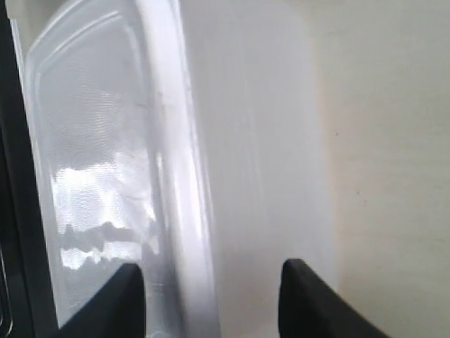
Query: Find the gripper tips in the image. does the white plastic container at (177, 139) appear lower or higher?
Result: Higher
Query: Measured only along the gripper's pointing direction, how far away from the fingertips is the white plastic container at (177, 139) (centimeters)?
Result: 1.4 centimeters
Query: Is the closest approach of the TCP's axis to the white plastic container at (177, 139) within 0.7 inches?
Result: Nope
